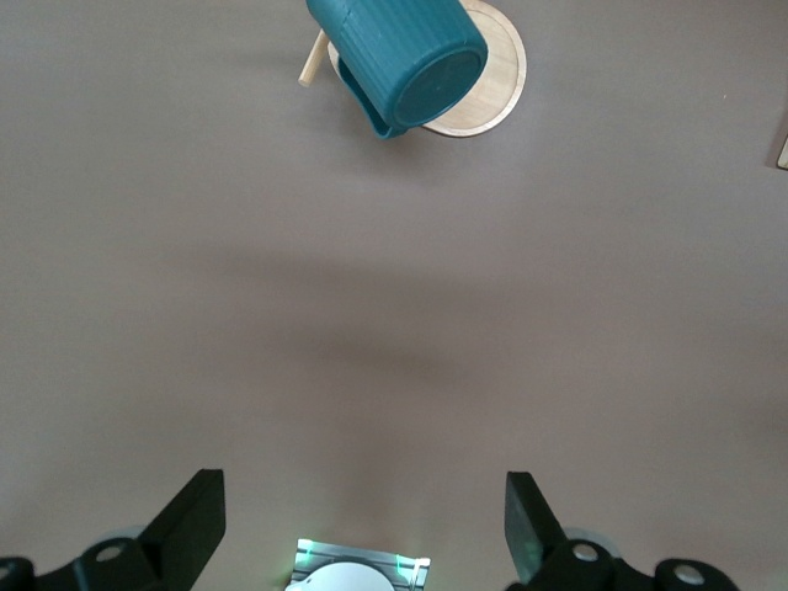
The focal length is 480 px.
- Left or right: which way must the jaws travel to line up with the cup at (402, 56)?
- That's right.
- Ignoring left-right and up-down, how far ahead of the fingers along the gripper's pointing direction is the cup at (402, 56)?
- About 4.6 in along the axis.
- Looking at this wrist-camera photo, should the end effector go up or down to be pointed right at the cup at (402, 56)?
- Up, in its own frame.
